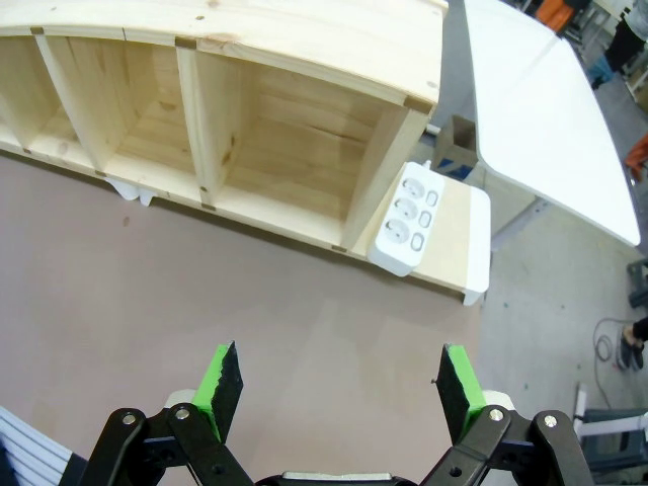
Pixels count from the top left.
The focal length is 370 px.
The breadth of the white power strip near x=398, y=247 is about 6.9 centimeters.
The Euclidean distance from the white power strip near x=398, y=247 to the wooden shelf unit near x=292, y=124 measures 25.9 centimeters.
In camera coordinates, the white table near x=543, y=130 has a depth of 87.8 centimeters.
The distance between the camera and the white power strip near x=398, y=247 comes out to 48.5 centimeters.
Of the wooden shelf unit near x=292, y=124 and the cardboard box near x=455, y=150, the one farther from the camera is the cardboard box.
